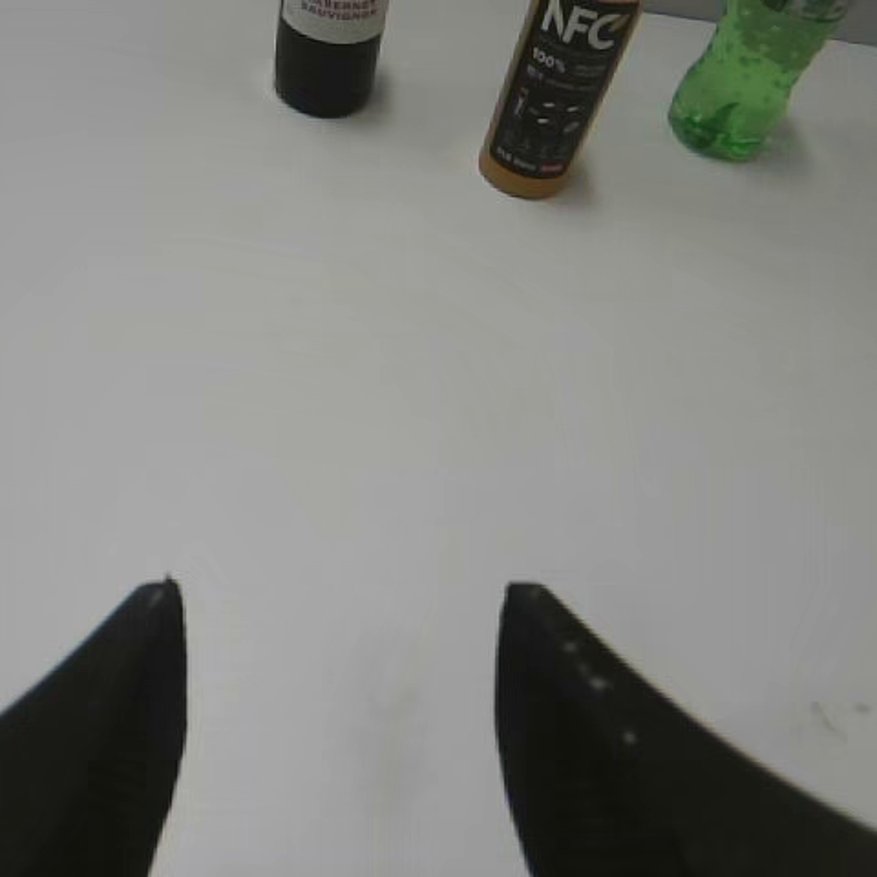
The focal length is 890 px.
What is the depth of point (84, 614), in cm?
34.5
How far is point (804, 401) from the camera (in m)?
0.439
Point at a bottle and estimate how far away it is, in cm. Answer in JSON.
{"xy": [570, 46], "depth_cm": 43.9}
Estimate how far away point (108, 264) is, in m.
0.457
